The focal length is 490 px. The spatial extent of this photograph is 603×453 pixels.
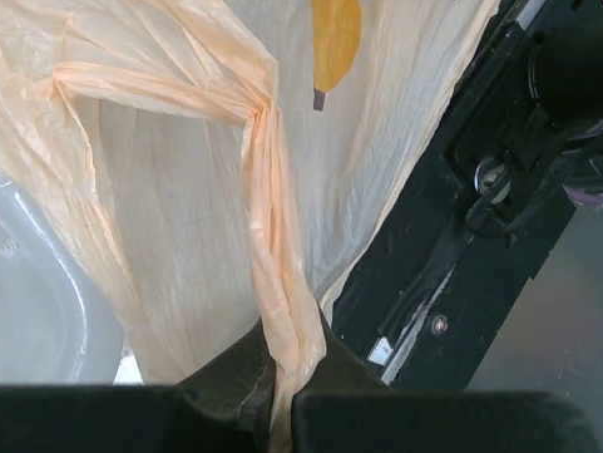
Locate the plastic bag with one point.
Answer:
(162, 137)

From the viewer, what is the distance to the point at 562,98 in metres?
0.299

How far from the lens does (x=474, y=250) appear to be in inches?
12.29

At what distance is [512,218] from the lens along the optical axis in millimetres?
316

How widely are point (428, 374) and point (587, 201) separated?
17.8 centimetres

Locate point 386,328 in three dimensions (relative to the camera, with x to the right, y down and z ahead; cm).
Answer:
(5.1, 6.0, 28.9)

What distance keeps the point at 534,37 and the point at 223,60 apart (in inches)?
10.90

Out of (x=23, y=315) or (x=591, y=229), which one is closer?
(x=23, y=315)

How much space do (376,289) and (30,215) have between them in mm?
181

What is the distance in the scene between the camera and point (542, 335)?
341 mm

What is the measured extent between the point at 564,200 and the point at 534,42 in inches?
4.35

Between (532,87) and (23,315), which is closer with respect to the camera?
(23,315)

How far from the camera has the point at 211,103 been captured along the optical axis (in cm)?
12.2

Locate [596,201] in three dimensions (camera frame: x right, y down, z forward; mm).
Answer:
(216, -18, 351)

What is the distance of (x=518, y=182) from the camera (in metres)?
0.318

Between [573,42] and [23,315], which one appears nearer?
[23,315]

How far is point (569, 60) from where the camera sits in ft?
0.944

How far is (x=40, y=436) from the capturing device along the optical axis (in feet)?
0.102
